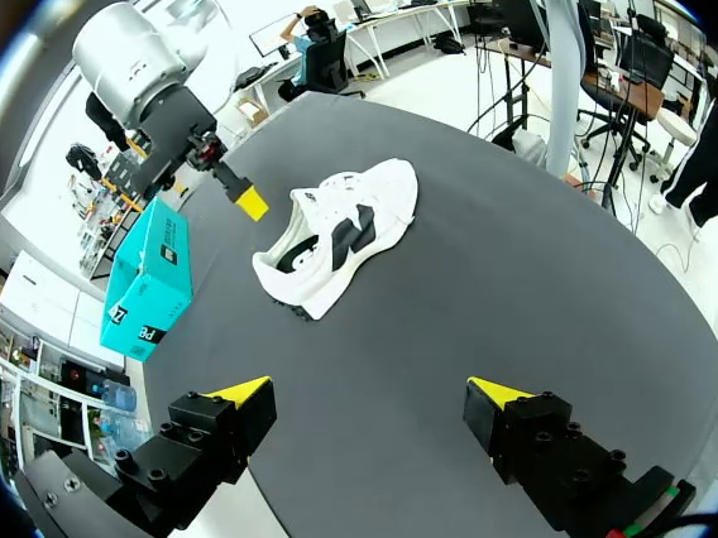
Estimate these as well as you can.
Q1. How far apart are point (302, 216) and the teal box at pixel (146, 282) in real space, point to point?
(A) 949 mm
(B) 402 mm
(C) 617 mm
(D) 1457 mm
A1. (B)

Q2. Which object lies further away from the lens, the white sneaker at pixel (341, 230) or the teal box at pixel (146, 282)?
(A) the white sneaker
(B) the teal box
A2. (B)

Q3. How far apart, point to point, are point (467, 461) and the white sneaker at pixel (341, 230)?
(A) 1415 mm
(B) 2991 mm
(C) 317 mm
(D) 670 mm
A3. (C)

